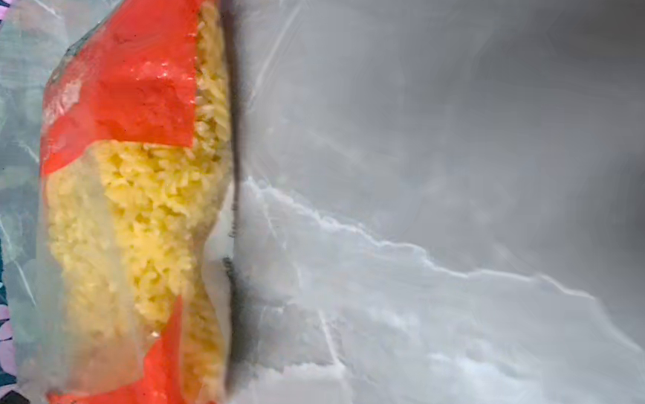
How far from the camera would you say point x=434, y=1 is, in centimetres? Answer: 16
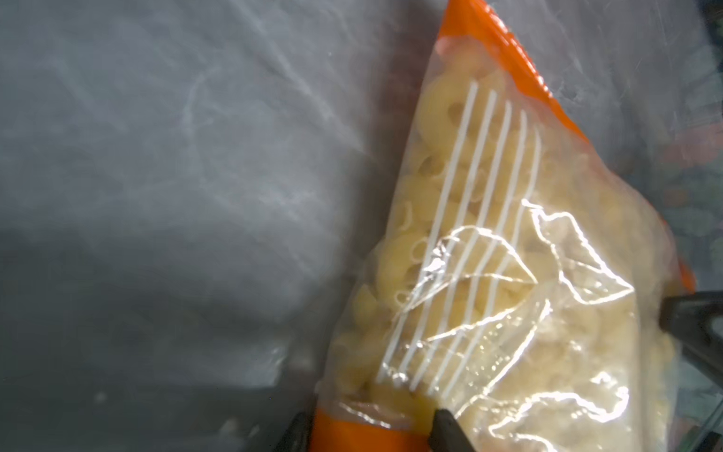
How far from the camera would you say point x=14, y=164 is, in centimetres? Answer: 7
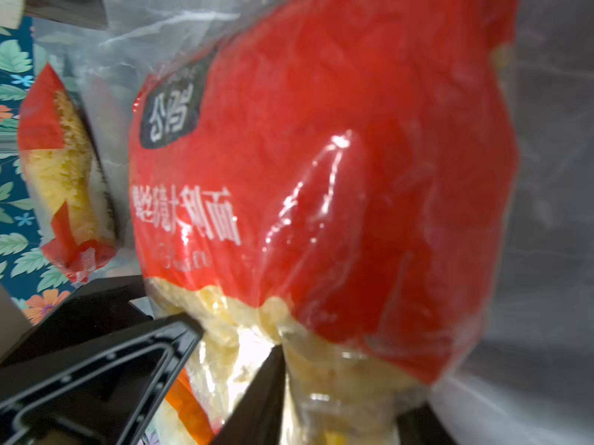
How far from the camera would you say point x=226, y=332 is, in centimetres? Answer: 11
